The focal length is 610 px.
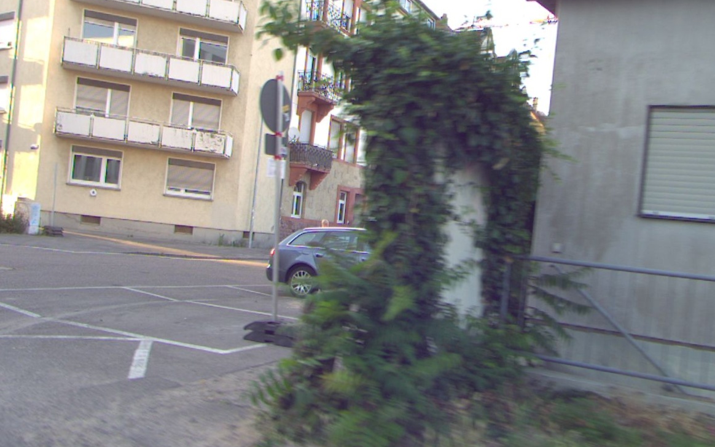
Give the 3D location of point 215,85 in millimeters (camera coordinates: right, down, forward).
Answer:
(-6070, -5738, 27143)

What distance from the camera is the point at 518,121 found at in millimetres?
4337

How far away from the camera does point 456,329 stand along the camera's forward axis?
423 centimetres

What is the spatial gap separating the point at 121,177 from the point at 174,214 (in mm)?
2662

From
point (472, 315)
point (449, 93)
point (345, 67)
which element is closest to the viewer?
point (449, 93)

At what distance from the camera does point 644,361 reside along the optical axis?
543 cm

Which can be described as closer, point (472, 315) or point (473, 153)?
point (473, 153)

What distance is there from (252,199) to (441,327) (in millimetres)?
26238

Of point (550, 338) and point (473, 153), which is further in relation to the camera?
point (550, 338)

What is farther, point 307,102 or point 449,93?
point 307,102

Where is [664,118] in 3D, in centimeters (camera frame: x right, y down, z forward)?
(291, -96, 552)

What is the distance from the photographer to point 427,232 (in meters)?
3.82

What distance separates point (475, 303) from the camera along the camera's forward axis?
15.9 ft

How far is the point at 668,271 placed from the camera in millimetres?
5388

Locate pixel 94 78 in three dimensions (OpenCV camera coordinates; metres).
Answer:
(-11.18, -5.96, 27.35)

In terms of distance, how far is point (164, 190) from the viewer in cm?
2792

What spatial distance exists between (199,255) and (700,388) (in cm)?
2007

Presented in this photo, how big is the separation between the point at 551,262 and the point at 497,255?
1.46 ft

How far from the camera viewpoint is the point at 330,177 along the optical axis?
34.6m

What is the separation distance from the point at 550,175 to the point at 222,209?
23819 millimetres

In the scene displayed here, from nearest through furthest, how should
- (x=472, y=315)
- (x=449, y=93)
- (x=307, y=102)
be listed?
1. (x=449, y=93)
2. (x=472, y=315)
3. (x=307, y=102)

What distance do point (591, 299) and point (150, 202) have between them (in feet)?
81.9

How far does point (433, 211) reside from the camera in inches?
152
